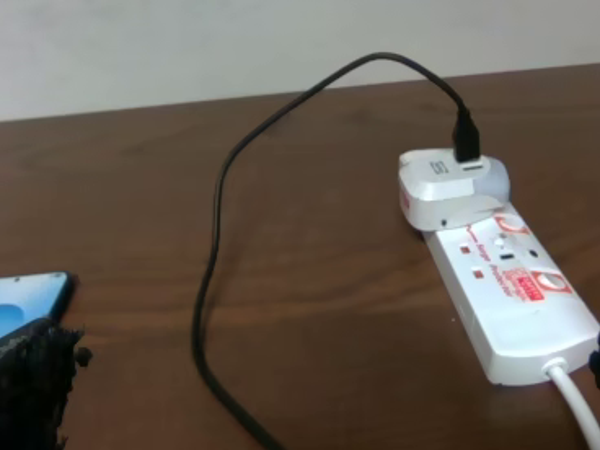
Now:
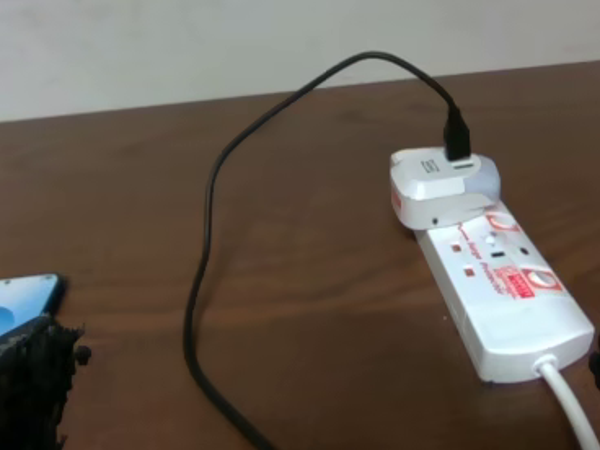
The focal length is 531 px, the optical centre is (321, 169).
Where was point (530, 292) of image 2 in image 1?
[540, 295]
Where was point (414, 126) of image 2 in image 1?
[423, 127]
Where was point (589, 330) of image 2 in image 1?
[597, 332]
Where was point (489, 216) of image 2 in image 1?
[498, 217]
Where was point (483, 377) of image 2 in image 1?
[492, 379]
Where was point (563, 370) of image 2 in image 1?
[572, 374]
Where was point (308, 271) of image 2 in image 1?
[316, 271]
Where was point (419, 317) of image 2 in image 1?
[428, 318]
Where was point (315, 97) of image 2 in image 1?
[324, 97]
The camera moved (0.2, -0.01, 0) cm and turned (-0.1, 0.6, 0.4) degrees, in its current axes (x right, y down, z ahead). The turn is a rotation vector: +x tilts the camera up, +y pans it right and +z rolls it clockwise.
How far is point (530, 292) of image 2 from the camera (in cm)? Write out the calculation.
In image 1: (540, 295)
Lens distortion: small
With the camera's turn undone = (540, 295) rotated by (0.1, -0.6, -0.4) degrees = (534, 292)
Parallax in x = 534 - 530 = 4 px, too small to triangulate
Depth ≈ 29.0 cm
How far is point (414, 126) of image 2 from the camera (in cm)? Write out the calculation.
In image 1: (423, 127)
Lens distortion: small
With the camera's turn undone = (423, 127) rotated by (0.1, -0.6, -0.4) degrees = (417, 125)
Parallax in x = 417 - 414 = 3 px, too small to triangulate
Depth ≈ 52.5 cm
